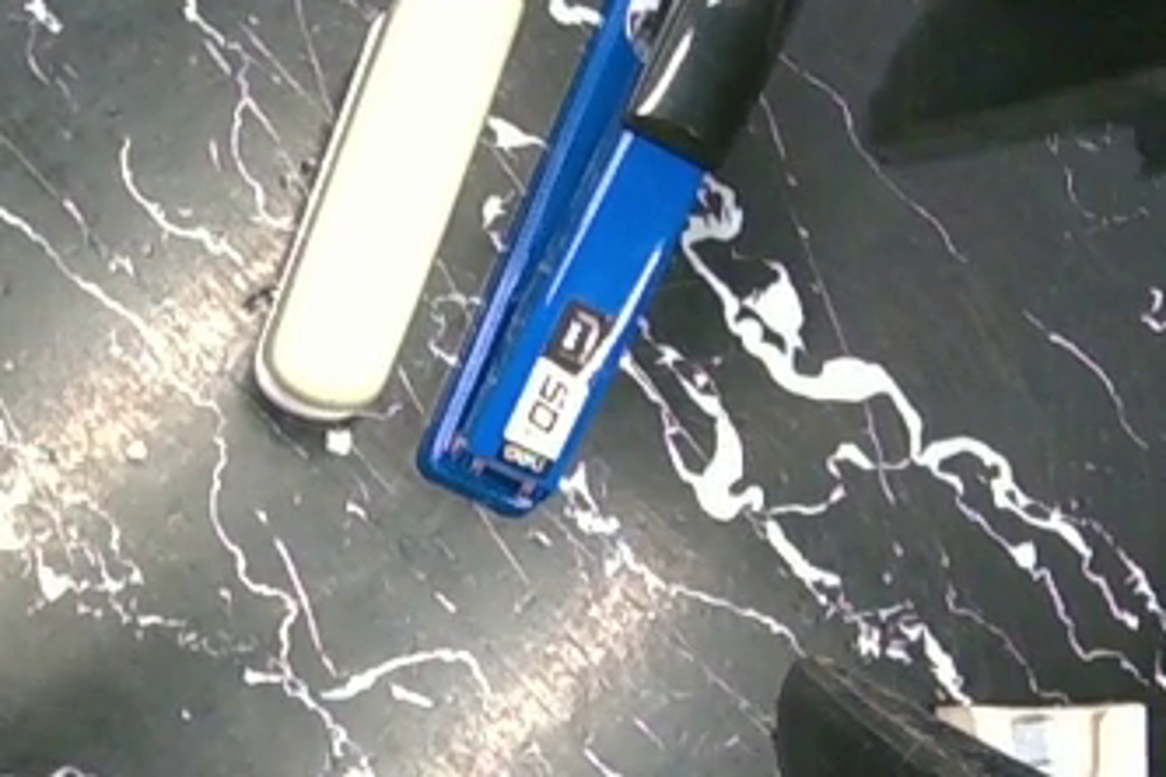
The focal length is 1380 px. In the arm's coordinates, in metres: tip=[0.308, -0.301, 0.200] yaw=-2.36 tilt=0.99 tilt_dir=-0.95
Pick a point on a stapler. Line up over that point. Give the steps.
Stapler: at (695, 22)
Spot straight below the gripper: (205, 668)
Error right in the image ≈ 0.098 m
Error up in the image ≈ 0.143 m
Image right, in the arm's axes = (cos(yaw), sin(yaw)) = (cos(-2.36), sin(-2.36)) = (-0.710, -0.704)
Image up, in the arm's axes = (-sin(yaw), cos(yaw)) = (0.704, -0.710)
Move = error right · image right + error up · image up = 0.098 · (-0.710, -0.704) + 0.143 · (0.704, -0.710) = (0.031, -0.171) m
New position = tip + move = (0.308, -0.301) + (0.031, -0.171) = (0.339, -0.472) m
Length of the move = √(0.031² + (-0.171)²) = 0.174 m
Lined up before moving (within 0.02 m)? 0.174 ≥ 0.02, so no
